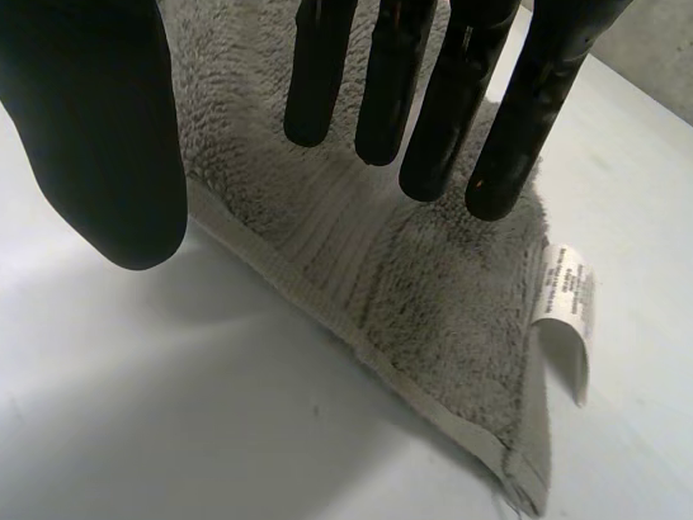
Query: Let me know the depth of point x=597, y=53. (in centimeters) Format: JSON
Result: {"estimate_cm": 63.5}
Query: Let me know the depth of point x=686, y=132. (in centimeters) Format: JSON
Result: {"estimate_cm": 55.3}
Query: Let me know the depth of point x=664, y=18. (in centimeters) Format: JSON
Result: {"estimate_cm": 57.9}
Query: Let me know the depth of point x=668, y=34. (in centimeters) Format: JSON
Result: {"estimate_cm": 58.2}
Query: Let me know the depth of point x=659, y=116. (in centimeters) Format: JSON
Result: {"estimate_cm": 55.5}
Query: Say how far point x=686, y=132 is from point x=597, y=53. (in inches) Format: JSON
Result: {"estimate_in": 6.2}
